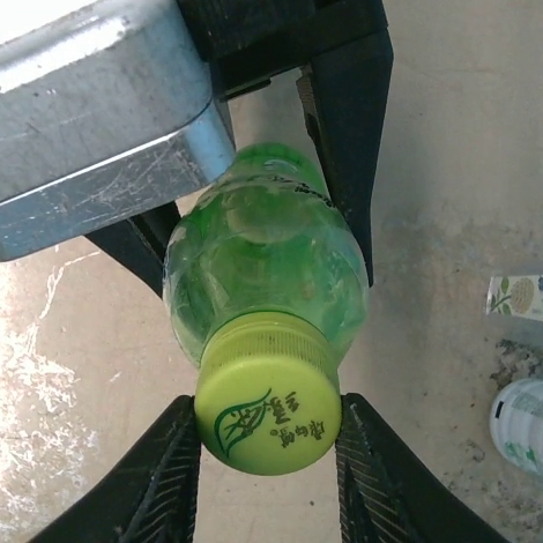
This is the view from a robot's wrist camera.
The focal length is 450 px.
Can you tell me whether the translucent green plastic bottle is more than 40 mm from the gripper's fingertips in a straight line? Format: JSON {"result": false}
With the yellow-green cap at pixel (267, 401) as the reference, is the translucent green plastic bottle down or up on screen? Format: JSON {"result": "up"}
